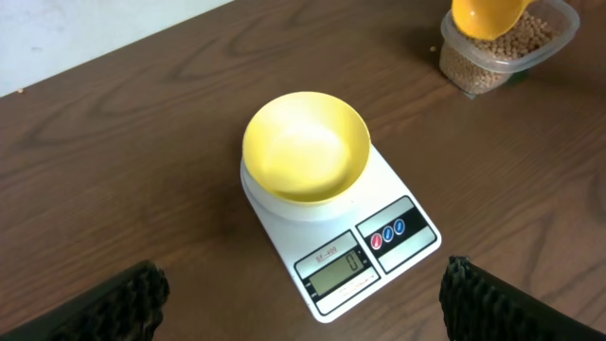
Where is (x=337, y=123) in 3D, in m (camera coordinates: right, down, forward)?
(0.034, -0.049, 0.323)

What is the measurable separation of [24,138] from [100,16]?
0.628 feet

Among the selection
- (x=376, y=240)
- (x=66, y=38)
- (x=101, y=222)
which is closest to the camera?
(x=376, y=240)

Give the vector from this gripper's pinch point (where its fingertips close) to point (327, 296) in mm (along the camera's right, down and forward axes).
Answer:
(22, 84, 194)

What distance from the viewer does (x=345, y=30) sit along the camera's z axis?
1.558ft

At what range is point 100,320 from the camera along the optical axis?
0.237 ft

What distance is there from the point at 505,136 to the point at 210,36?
0.438 metres

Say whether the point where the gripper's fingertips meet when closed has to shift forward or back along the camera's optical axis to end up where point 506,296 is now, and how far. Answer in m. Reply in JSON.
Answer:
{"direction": "back", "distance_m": 0.023}

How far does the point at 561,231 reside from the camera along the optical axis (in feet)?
1.065

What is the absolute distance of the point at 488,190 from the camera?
13.72 inches

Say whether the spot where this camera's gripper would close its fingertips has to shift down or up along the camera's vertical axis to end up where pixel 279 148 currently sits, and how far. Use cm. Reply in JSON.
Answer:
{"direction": "up", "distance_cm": 5.8}

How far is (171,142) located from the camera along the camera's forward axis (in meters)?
0.387

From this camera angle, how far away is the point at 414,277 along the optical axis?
1.007 ft

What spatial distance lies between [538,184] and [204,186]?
38.7 centimetres

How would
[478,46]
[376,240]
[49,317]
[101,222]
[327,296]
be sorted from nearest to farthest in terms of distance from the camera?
[49,317]
[327,296]
[376,240]
[101,222]
[478,46]

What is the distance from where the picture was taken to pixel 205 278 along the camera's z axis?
31.2cm

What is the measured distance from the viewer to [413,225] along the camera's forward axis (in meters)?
0.318

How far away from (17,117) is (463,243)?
578 millimetres

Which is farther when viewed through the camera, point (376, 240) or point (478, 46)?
point (478, 46)

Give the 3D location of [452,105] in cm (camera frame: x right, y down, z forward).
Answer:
(19.5, -8.6, 40.5)

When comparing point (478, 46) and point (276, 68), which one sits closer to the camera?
point (478, 46)

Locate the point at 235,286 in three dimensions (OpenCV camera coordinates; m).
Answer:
(-0.070, 0.117, 0.309)

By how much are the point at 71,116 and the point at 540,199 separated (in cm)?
59.0

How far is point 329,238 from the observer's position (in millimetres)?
308

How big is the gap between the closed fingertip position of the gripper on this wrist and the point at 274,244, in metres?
0.217

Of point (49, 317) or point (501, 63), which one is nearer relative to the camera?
point (49, 317)

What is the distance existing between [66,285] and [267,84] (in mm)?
327
